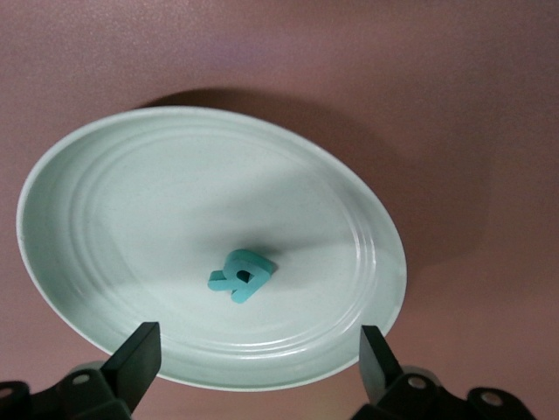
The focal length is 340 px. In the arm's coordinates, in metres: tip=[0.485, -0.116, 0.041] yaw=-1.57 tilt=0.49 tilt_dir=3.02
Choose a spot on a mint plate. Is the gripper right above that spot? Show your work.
Mint plate: pixel (105, 202)
Where the gripper would land: (267, 286)
Offset right in the image ≈ -0.084 m
Offset up in the image ≈ 0.052 m
Image right, in the arm's axes = (cos(yaw), sin(yaw)) = (cos(-1.57), sin(-1.57)) = (0.001, -1.000)
Image up, in the arm's axes = (-sin(yaw), cos(yaw)) = (1.000, 0.001)
Move = offset right * image right + offset up * image up = -0.084 * (0.001, -1.000) + 0.052 * (1.000, 0.001) = (0.052, 0.084) m
Goal = tip + move = (0.485, -0.116) + (0.052, 0.084) = (0.537, -0.032) m
Length of the move = sqrt(0.052^2 + 0.084^2) = 0.099 m
Lined up (within 0.02 m)? 0.099 >= 0.02, so no
